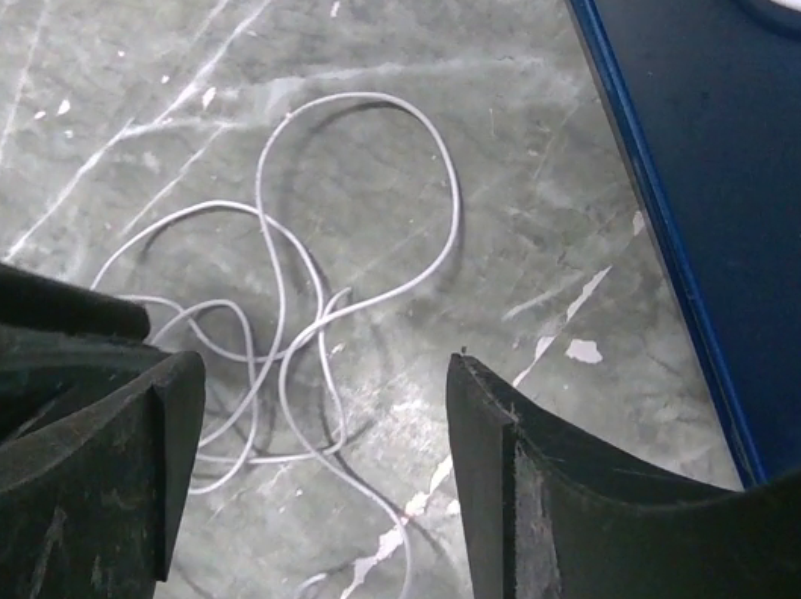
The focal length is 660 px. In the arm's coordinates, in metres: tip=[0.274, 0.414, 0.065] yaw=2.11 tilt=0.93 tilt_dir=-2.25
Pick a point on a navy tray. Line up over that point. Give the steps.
Navy tray: pixel (777, 132)
Where the gripper would land: (405, 346)
Gap right in the image ~ 0.094 m
Gap up in the image ~ 0.054 m
Image right, in the arm's axes = (cos(yaw), sin(yaw)) = (cos(2.11), sin(2.11)) = (-0.513, 0.858)
Image up, in the arm's axes = (-sin(yaw), cos(yaw)) = (-0.858, -0.513)
Move = gap right * image right + gap up * image up = 0.094 * (-0.513, 0.858) + 0.054 * (-0.858, -0.513) = (-0.095, 0.053) m
Goal = tip + move = (0.274, 0.414) + (-0.095, 0.053) = (0.179, 0.467) m
Distance to move = sqrt((-0.095)**2 + 0.053**2) = 0.109 m
Lined up already (within 0.02 m)? 0.109 >= 0.02, so no
